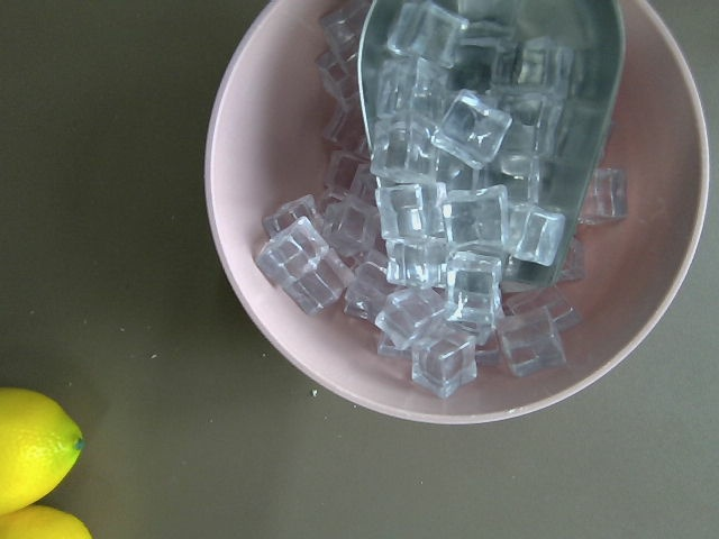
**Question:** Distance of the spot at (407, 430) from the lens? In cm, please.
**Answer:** 31.8

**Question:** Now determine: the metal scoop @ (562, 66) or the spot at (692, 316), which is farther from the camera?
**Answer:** spot at (692, 316)

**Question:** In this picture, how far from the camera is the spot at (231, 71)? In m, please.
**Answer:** 0.208

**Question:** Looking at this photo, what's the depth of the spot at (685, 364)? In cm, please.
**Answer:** 31.2

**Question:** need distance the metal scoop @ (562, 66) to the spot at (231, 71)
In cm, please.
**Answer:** 13.5

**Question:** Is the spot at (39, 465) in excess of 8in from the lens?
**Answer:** yes

